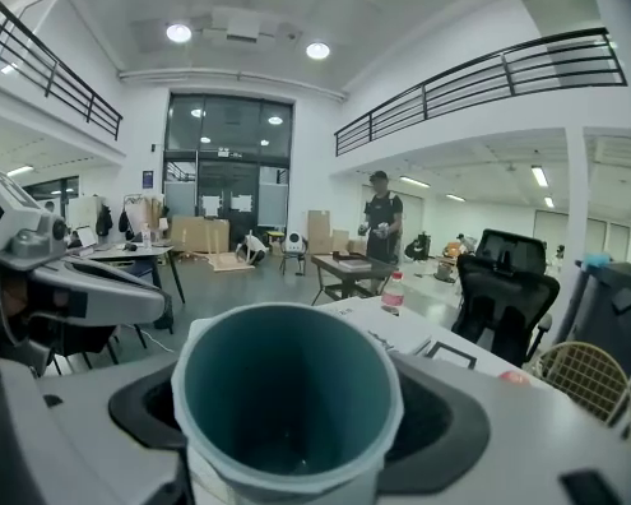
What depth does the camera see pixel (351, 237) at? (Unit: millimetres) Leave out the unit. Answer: 6304
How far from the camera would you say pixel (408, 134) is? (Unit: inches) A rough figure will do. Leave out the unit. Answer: 121
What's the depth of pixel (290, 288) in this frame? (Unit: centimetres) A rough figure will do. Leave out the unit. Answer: 280
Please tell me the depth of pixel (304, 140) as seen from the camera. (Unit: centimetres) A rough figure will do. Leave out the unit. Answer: 516
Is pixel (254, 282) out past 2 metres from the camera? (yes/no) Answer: yes
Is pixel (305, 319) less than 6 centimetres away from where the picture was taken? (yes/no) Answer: no
